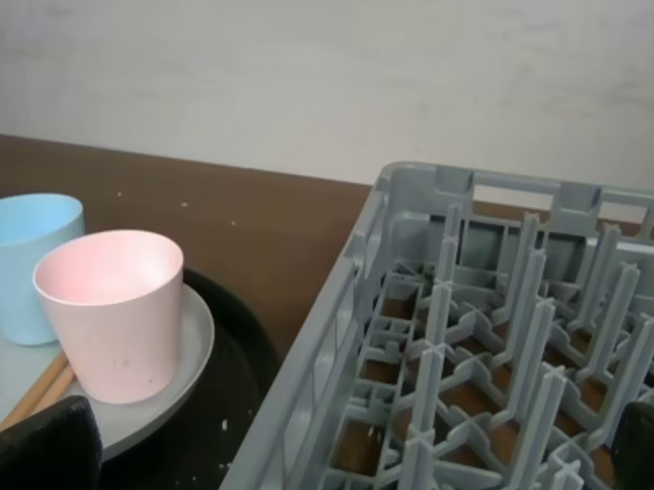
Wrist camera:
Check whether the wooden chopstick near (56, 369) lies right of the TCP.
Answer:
No
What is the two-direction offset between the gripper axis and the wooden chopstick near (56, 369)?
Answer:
The gripper should go 17.7 centimeters left and 13.7 centimeters down.
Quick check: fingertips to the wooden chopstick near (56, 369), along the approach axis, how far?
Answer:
Around 18.2 centimeters to go.
